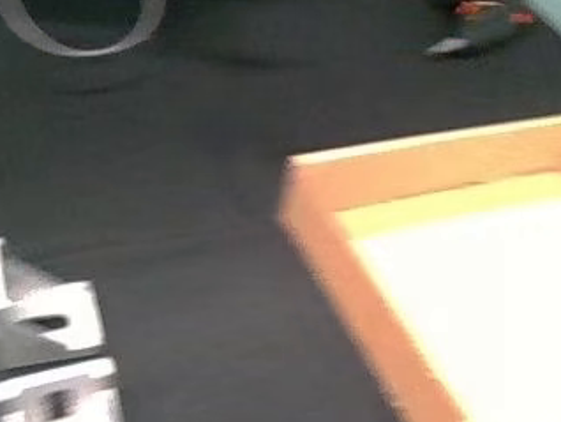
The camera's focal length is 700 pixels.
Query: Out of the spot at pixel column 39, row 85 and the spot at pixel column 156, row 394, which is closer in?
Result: The spot at pixel column 156, row 394 is closer to the camera.
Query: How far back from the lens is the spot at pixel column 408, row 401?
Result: Looks like 28.2 centimeters.
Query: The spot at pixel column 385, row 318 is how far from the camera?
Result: 28.9 centimeters.
